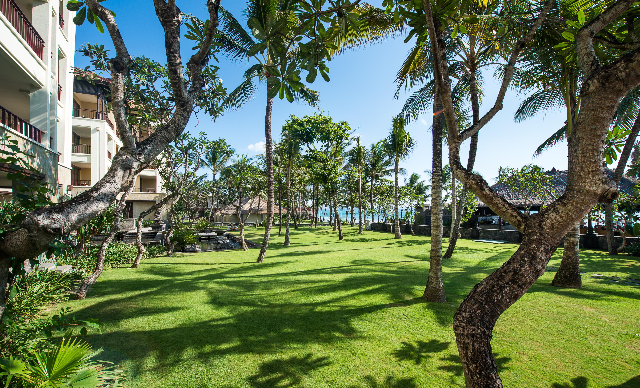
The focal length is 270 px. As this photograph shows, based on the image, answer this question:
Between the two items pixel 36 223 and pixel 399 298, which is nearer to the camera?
pixel 36 223

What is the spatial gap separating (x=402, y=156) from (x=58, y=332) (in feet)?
68.2

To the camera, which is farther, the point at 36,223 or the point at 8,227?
the point at 8,227

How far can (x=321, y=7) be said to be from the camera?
2824mm

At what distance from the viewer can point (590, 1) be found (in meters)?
4.91

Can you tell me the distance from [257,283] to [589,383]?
20.1 ft

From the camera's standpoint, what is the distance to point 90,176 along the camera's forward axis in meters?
21.2

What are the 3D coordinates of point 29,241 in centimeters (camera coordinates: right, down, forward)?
(-222, 36, 204)

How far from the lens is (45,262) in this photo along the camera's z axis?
7.55 metres

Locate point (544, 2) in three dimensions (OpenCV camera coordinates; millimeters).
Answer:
(4178, -3565, 4980)

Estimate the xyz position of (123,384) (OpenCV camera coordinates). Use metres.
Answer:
(-2.10, 2.03, 2.85)

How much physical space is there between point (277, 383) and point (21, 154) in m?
9.13

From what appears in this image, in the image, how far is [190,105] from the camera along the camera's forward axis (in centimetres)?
310

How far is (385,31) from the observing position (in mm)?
8625

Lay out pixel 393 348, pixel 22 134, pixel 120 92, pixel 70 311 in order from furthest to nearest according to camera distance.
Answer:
pixel 22 134 > pixel 70 311 > pixel 393 348 > pixel 120 92

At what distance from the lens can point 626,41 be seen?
3.21 m

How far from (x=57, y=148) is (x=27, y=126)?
9.40 feet

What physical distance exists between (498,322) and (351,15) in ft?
16.6

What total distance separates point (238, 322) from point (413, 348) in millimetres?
2783

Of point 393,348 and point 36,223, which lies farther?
point 393,348

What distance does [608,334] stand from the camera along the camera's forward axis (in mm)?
3971

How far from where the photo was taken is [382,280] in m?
7.16

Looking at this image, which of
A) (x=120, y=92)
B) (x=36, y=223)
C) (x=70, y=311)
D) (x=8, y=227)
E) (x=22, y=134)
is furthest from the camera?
(x=22, y=134)
